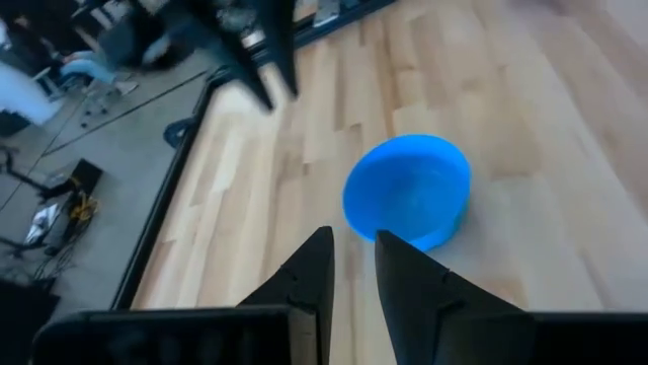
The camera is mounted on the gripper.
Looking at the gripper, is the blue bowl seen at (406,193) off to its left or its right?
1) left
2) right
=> 2
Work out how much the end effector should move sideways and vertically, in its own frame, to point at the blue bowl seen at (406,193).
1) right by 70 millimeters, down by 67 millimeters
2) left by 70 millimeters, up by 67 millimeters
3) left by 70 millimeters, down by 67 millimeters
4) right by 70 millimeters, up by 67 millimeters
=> 1
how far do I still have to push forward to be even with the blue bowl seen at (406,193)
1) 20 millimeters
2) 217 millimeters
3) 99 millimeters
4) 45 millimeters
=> 2
